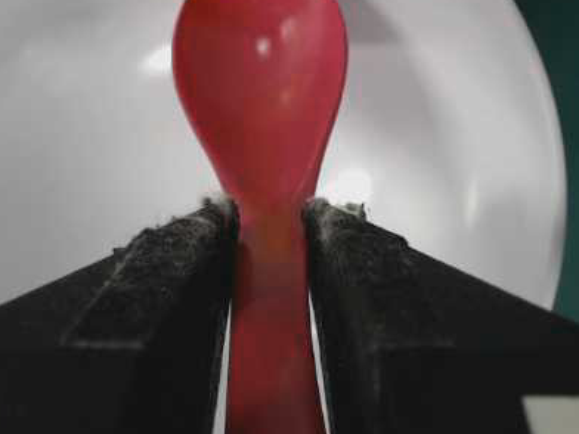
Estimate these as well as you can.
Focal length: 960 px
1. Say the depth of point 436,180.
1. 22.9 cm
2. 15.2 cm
1. 22.9 cm
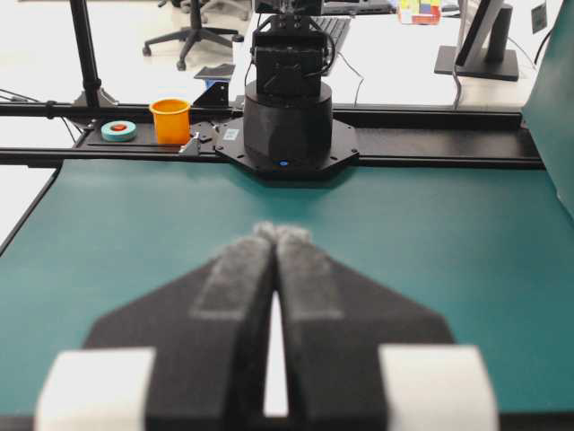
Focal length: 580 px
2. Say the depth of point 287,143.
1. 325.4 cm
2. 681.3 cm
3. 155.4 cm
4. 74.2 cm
4. 74.2 cm
